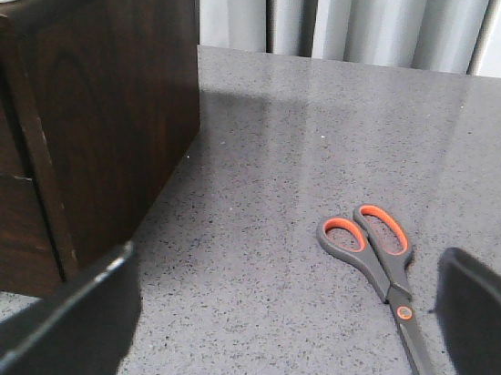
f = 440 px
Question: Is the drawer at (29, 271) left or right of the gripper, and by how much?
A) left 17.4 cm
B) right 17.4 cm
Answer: A

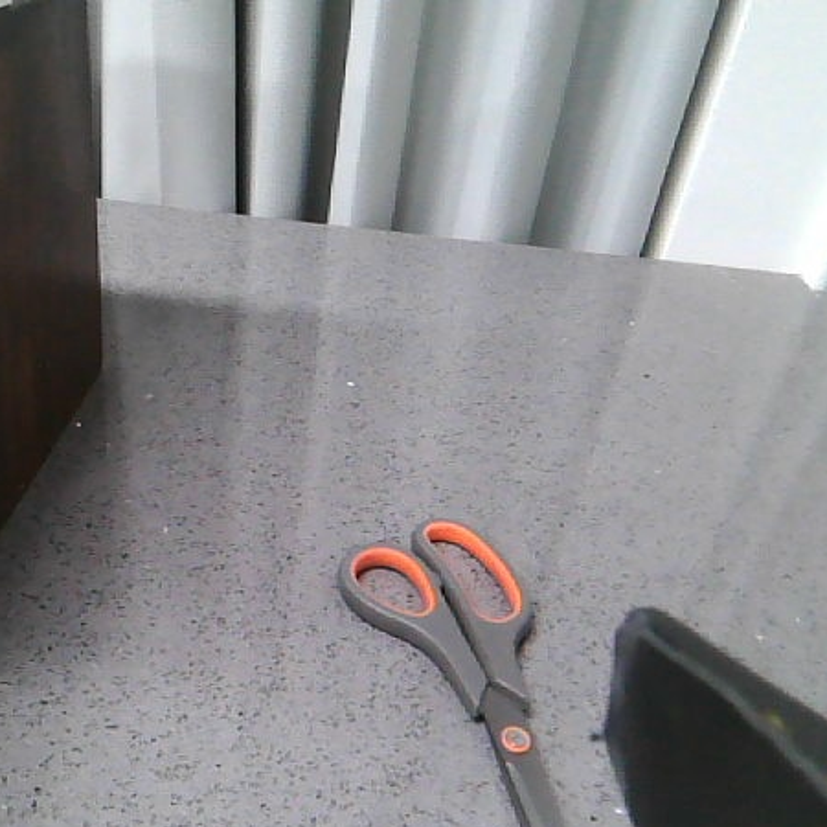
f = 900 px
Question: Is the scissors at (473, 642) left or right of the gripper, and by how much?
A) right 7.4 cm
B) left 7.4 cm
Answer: A

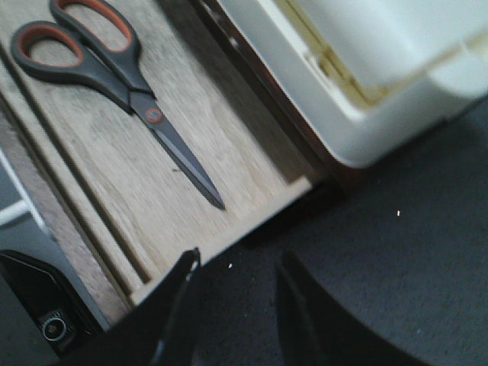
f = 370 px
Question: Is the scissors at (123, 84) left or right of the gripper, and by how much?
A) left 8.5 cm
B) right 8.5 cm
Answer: A

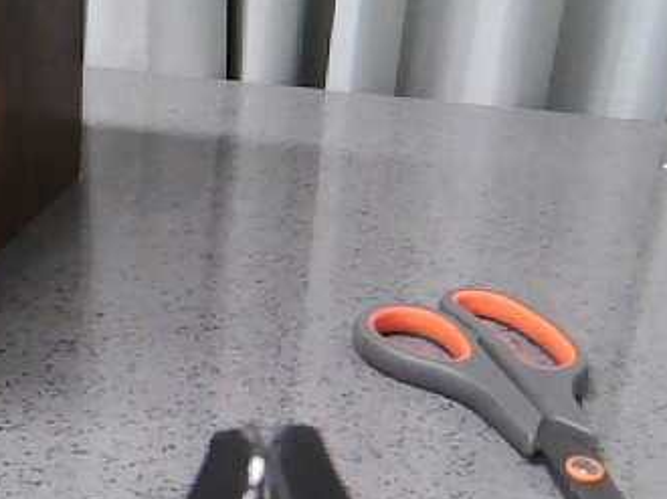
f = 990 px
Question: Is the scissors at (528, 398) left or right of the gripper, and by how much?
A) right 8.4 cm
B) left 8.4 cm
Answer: A

